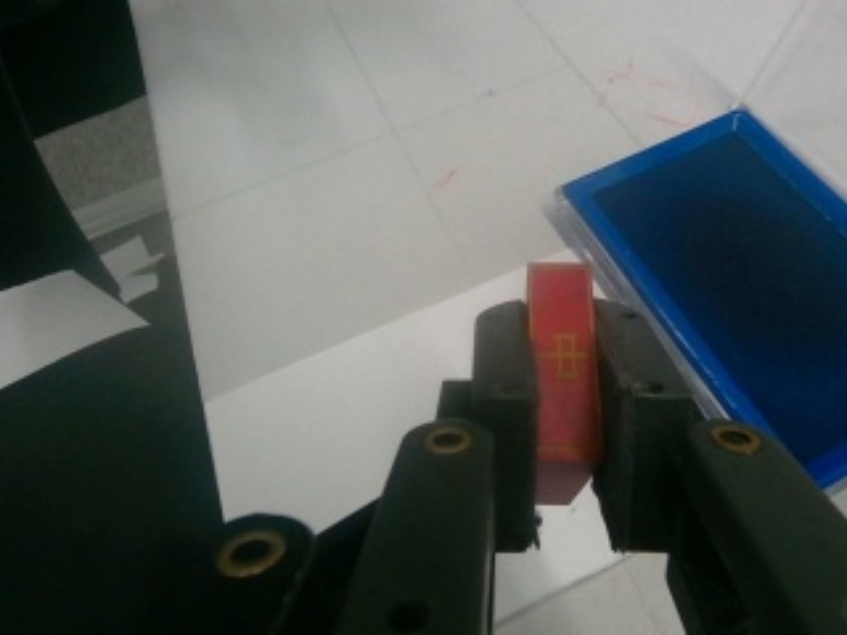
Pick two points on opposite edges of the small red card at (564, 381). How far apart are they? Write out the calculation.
Physical span ≈ 4.0 cm
Endpoints: (558, 264), (572, 499)
Span in the image = sqrt((572 - 558)^2 + (499 - 264)^2) = 235 px
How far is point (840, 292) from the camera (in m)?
0.185
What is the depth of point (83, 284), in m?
0.324
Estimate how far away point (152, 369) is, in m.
0.226
